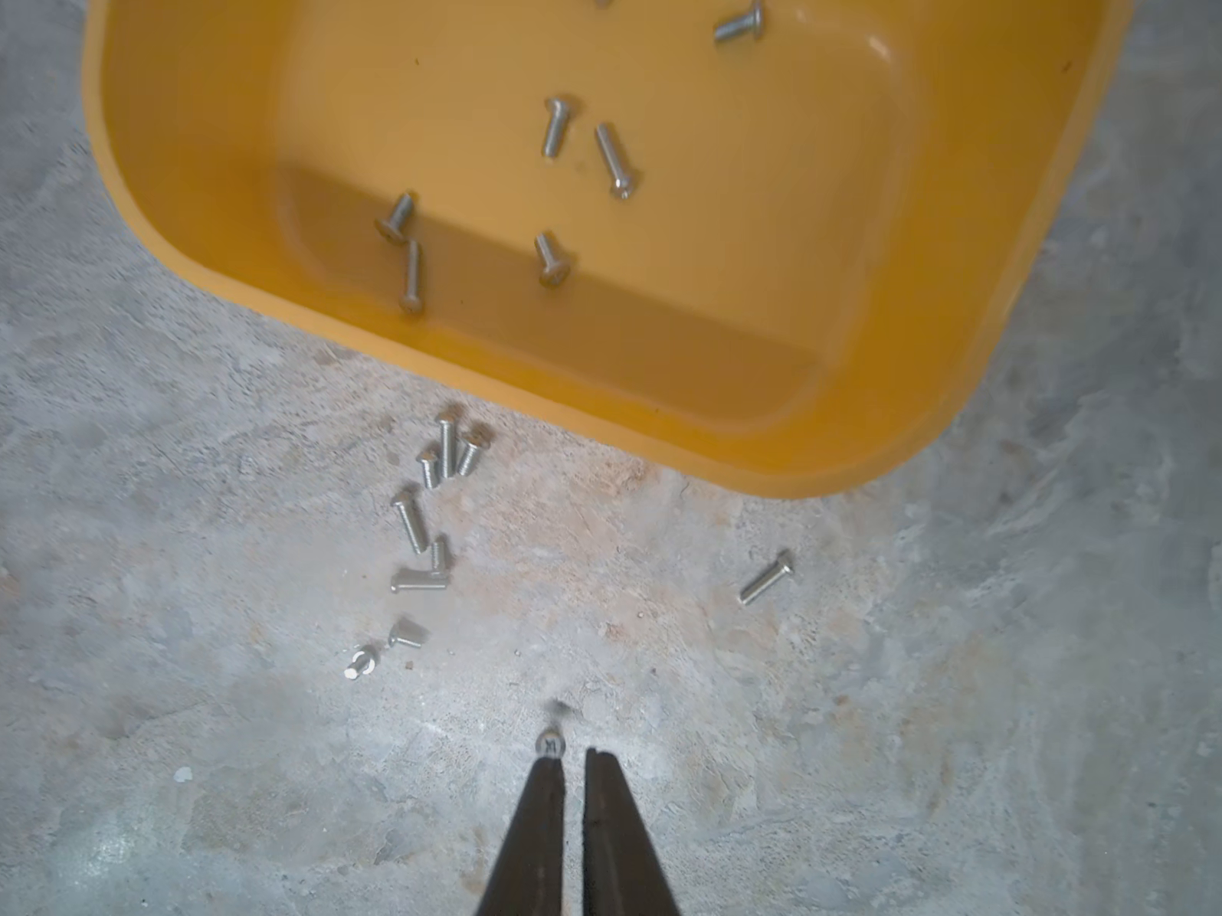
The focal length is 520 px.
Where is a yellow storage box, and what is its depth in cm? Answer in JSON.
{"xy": [855, 234], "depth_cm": 18.6}
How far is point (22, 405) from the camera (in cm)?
22.5
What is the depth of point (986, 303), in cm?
12.7
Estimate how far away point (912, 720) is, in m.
0.204
